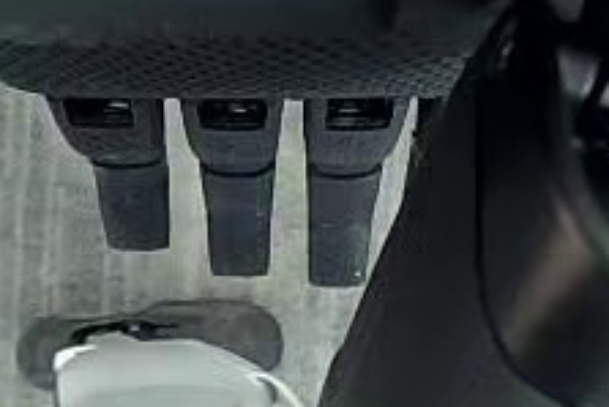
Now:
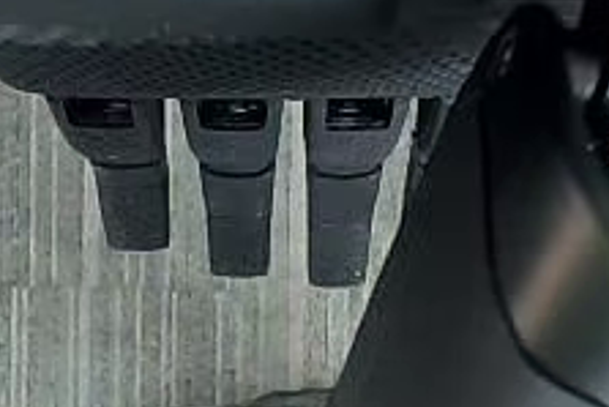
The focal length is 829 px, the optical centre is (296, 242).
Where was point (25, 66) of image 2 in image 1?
on the gripper
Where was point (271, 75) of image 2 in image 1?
on the gripper
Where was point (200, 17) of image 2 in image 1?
on the gripper
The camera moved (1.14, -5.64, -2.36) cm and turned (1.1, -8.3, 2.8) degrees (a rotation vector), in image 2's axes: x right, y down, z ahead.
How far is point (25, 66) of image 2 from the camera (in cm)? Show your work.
Same point in image 1: it moves with the camera, so can't triangulate
Depth by eye ≈ 9.2 cm
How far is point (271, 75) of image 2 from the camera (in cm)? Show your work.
Same point in image 1: it moves with the camera, so can't triangulate
Depth by eye ≈ 9.1 cm
